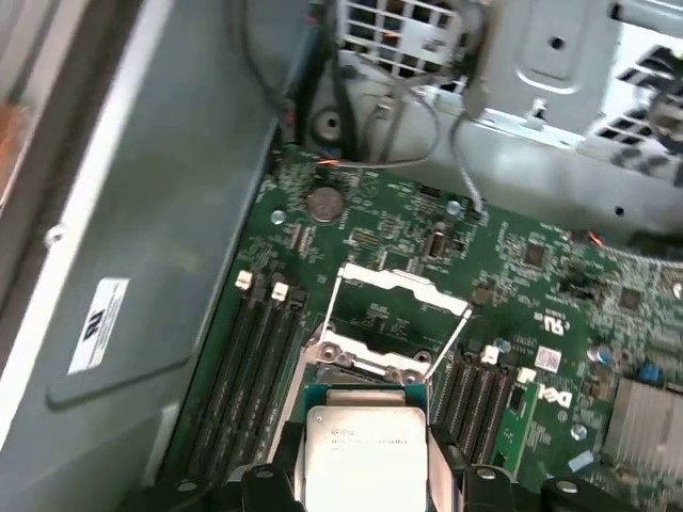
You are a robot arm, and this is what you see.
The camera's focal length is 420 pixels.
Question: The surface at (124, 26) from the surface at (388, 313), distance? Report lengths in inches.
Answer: Approximately 7.1 in.

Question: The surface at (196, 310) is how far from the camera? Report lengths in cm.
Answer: Approximately 21.8 cm.

